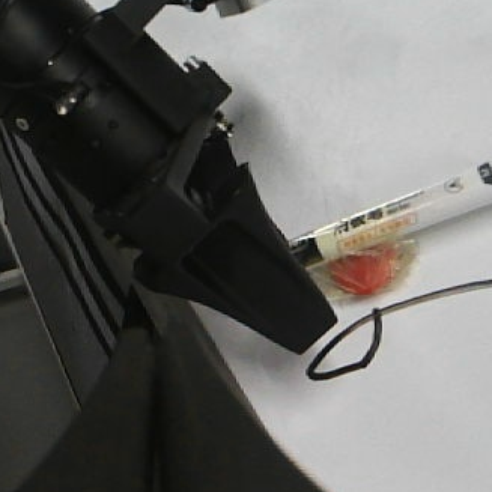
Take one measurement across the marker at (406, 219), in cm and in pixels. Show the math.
Physical span ~ 1.5 cm
Edge pixels: (399, 197), (412, 233)
Span in pixels = sqrt((412 - 399)**2 + (233 - 197)**2) = 38 px
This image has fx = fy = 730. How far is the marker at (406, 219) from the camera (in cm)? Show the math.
Depth = focal length * physical span / span in pixels = 730 * 1.5 / 38 = 28.8 cm
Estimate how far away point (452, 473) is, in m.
0.257
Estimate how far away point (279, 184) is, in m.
0.347
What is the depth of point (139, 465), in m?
0.075
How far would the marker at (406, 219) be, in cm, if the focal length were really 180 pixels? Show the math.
Depth = focal length * physical span / span in pixels = 180 * 1.5 / 38 = 7.1 cm
